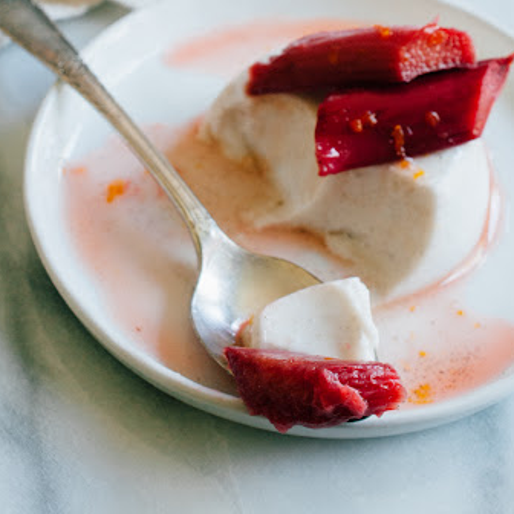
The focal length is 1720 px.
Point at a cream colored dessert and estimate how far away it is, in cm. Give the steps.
Pixel: (357, 202)
Endpoints: (207, 123), (473, 245)
Span in the image = sqrt((473 - 207)**2 + (245 - 123)**2) = 293 px
Physical span ~ 7.3 cm
Depth = focal length * physical span / span in the image = 1720 * 7.3 / 293 = 42.9 cm
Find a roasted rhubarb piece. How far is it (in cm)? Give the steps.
Pixel: (361, 58)
Endpoints: (250, 74), (471, 43)
Span in the image = sqrt((471 - 250)**2 + (74 - 43)**2) = 223 px
Physical span ~ 5.7 cm
Depth = focal length * physical span / span in the image = 1720 * 5.7 / 223 = 44.0 cm
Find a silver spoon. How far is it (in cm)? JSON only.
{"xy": [217, 254], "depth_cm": 42.4}
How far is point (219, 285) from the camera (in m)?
0.418
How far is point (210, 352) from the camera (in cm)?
40.3
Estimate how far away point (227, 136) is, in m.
0.461
